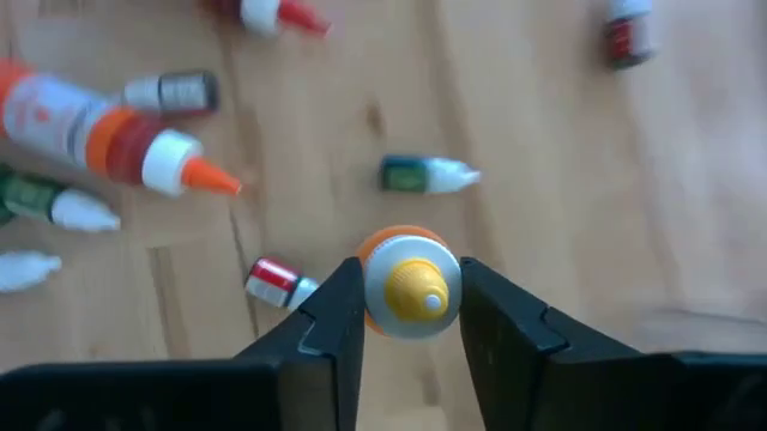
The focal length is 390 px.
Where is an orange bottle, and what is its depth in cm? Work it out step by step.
Position in the image: (62, 120)
Edges: (101, 173), (126, 108)
Size in the image = sqrt((126 - 101)^2 + (173 - 108)^2) = 70 px
Real size ≈ 3.2 cm
Depth = focal length * real size / size in the image = 390 * 3.2 / 70 = 17.8 cm
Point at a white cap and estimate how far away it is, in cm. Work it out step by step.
Position in the image: (174, 147)
Edges: (156, 189), (183, 134)
Size in the image = sqrt((183 - 156)^2 + (189 - 134)^2) = 61 px
Real size ≈ 2.8 cm
Depth = focal length * real size / size in the image = 390 * 2.8 / 61 = 17.9 cm
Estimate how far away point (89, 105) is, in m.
0.169
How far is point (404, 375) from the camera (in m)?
0.201
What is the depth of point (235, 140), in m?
0.204
